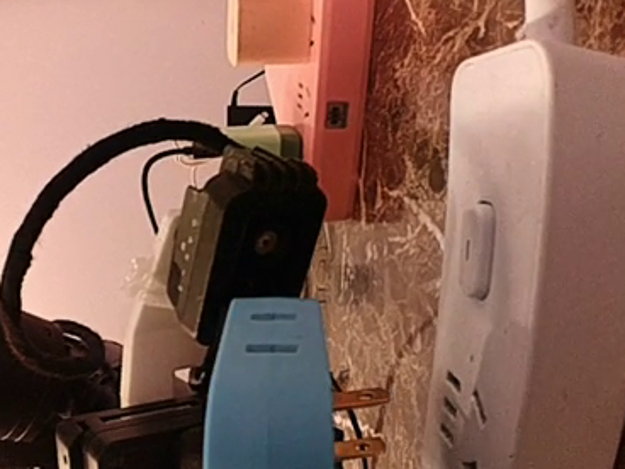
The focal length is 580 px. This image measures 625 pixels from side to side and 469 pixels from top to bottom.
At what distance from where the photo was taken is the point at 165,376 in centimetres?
17.8

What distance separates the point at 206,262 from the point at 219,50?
738 mm

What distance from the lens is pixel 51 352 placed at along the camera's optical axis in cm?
20.7

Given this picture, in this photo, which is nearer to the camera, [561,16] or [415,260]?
[561,16]

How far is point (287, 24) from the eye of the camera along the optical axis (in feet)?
0.988

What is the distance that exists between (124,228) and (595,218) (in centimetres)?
79.9

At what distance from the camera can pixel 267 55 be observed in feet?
1.005

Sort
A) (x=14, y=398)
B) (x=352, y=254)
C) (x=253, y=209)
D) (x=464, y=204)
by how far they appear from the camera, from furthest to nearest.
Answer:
1. (x=352, y=254)
2. (x=14, y=398)
3. (x=253, y=209)
4. (x=464, y=204)

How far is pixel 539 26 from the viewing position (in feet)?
0.334

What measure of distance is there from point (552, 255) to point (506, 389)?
0.025m

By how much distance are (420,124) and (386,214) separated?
6.2 centimetres

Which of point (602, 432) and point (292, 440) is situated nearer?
point (292, 440)

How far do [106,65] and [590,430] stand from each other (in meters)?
0.845

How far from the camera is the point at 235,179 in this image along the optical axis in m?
0.148

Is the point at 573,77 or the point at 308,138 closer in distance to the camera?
the point at 573,77

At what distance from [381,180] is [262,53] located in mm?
95

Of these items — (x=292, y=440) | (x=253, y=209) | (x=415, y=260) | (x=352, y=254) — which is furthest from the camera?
(x=352, y=254)

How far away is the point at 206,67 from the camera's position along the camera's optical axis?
0.823m

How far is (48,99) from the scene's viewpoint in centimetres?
79.5

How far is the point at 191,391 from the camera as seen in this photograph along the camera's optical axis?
0.186 meters

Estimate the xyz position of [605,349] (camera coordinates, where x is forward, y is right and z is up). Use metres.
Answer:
(0.091, 0.051, -0.019)

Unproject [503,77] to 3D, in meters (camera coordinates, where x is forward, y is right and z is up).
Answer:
(0.097, 0.034, 0.028)

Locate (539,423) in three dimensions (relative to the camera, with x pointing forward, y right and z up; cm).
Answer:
(9.1, 3.9, -3.2)
